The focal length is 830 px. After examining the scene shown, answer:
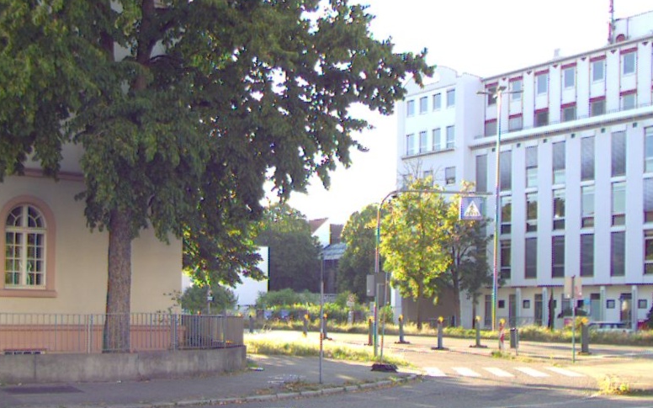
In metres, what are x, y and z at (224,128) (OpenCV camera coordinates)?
(-2.32, -1.61, 18.66)

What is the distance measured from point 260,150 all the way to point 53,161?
15.5 ft

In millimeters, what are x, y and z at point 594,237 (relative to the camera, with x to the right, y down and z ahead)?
(20020, 2655, 66732)

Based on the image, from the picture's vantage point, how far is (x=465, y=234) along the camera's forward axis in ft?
228

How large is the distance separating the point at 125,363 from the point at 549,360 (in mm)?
16394

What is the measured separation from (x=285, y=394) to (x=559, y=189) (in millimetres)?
56456

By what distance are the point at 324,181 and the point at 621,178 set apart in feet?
167

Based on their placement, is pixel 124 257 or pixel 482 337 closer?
pixel 124 257

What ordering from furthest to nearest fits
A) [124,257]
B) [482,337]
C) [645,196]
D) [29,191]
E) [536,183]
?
[536,183] → [645,196] → [482,337] → [124,257] → [29,191]

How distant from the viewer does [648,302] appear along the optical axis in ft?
196

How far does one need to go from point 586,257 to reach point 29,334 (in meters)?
54.3

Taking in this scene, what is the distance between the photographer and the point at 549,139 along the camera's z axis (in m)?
70.3

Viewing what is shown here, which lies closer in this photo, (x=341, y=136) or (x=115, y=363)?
(x=115, y=363)

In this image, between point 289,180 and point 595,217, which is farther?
point 595,217

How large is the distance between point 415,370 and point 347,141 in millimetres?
8006

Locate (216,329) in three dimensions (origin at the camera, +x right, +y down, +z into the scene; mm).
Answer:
(-2760, 2990, 20400)

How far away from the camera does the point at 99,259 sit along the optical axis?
69.8ft

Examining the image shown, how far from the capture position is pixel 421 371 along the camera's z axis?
24.2 meters

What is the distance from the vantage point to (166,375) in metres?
17.4

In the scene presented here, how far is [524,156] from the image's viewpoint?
2823 inches

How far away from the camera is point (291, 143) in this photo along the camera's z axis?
18.4m

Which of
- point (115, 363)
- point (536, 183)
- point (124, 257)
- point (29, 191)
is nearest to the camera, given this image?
point (115, 363)

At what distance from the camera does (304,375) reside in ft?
61.0
